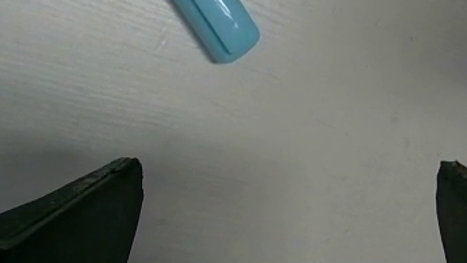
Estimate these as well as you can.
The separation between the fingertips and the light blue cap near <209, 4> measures 10.2 cm.
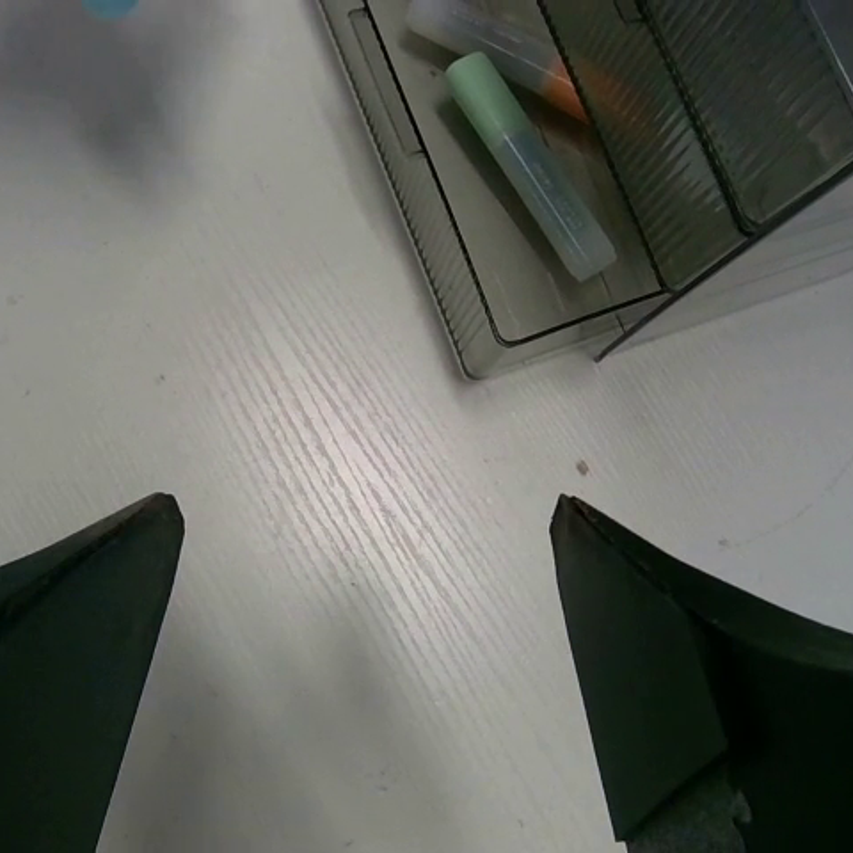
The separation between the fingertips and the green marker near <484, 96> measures 24.4 cm.
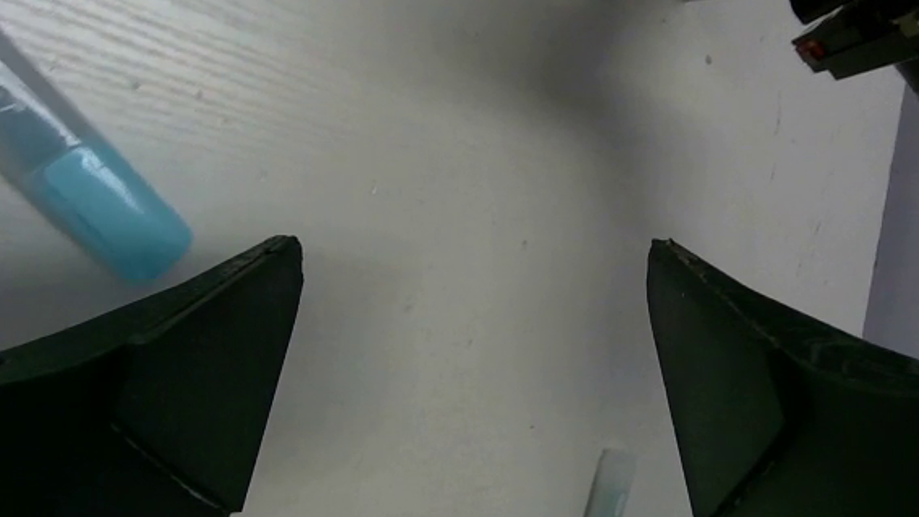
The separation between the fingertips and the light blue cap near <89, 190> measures 11.0 cm.
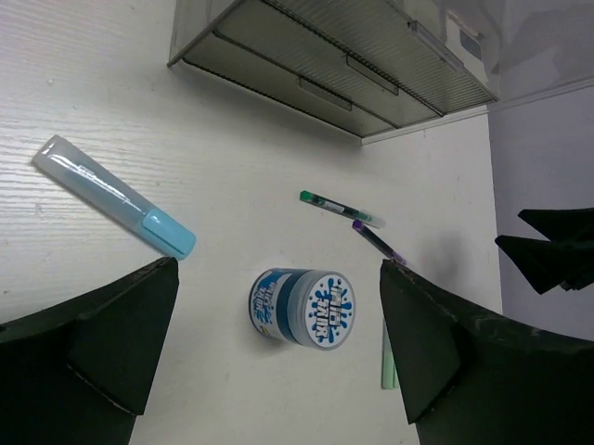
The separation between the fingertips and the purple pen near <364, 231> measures 30.2 cm.
